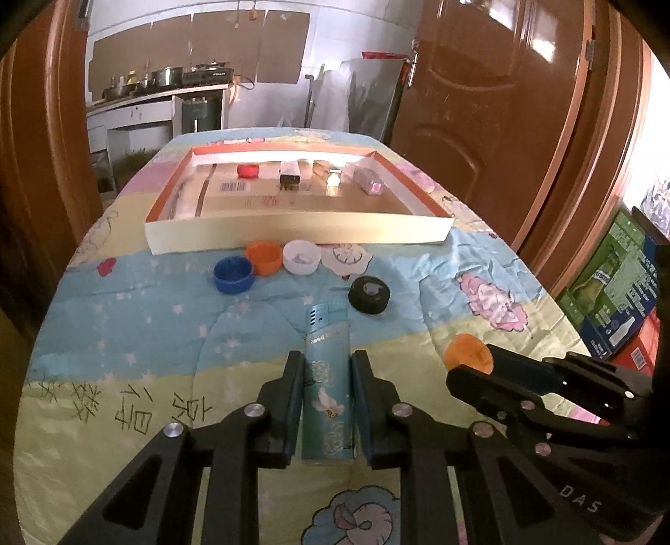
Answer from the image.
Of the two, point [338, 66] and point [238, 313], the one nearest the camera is point [238, 313].
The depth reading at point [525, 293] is 9.8 in.
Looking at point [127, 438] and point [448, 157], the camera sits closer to point [127, 438].
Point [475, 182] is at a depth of 26.5 in.
